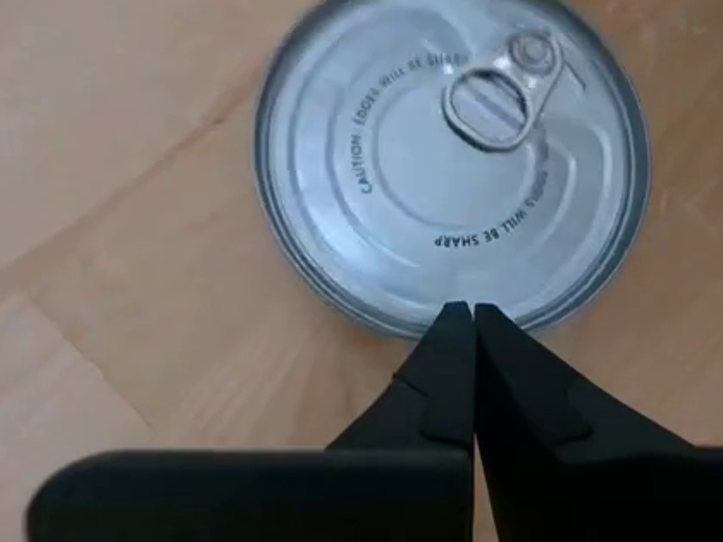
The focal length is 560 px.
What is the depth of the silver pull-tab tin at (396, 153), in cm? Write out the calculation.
Physical span ~ 9.2 cm
Edge pixels: (255, 164), (644, 136)
Apparent span = sqrt((644 - 255)**2 + (164 - 136)**2) = 390 px
Distance = focal length * physical span / apparent span = 560 * 9.2 / 390 = 13.2 cm
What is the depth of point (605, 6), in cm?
17.2
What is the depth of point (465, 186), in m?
0.13
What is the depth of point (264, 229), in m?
0.14
